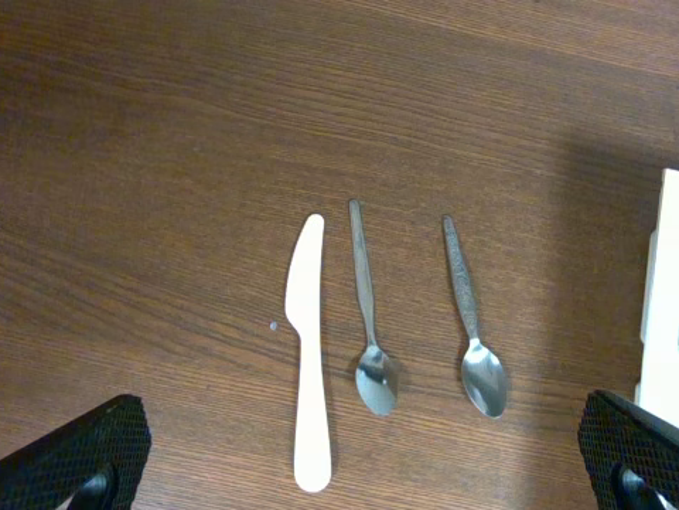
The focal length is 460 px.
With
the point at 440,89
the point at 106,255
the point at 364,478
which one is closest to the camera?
the point at 364,478

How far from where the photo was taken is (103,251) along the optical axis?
1.032ft

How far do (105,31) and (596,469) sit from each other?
400mm

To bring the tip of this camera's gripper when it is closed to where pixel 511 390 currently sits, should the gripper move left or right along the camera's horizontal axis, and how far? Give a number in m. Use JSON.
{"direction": "right", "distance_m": 0.107}

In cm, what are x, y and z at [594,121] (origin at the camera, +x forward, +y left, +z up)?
(32.8, -18.9, 9.9)

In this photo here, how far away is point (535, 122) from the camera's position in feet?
1.077

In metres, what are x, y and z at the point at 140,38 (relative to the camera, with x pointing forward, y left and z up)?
(0.345, 0.146, 0.159)

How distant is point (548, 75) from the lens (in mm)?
336

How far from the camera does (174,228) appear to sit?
1.040ft

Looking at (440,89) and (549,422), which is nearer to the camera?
(549,422)

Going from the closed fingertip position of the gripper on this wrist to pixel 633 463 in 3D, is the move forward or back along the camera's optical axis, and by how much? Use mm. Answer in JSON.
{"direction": "back", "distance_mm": 20}

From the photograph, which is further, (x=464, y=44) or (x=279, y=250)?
(x=464, y=44)

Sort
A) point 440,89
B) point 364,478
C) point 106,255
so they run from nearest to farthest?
point 364,478 → point 106,255 → point 440,89

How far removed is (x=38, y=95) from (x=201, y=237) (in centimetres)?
15.9

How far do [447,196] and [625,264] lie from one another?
133 mm

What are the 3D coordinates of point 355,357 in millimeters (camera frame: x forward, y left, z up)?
(299, -11, -67)

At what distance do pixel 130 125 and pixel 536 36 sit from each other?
0.308 meters

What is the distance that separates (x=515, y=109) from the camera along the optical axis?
1.085 feet

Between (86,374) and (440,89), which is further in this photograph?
(440,89)

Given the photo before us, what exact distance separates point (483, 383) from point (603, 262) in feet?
0.395

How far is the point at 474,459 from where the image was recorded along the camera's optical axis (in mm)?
285

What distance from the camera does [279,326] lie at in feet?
0.995

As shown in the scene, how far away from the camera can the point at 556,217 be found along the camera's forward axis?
12.38 inches

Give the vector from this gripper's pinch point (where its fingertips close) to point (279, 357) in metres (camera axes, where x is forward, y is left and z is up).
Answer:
(0.204, 0.043, -0.032)

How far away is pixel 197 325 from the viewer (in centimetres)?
30.4

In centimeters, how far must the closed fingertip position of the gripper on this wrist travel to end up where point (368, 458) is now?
21.4

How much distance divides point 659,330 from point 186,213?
30.3 cm
